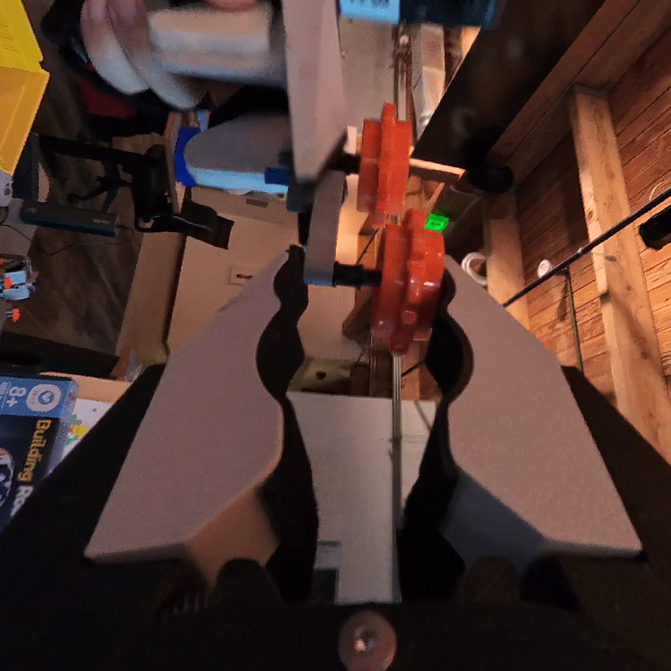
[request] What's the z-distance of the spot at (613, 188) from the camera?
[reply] 292 cm
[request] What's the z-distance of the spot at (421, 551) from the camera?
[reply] 332 cm
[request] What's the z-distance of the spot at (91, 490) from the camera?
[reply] 8 cm
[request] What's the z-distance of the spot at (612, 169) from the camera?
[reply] 298 cm
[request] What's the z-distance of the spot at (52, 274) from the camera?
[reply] 318 cm
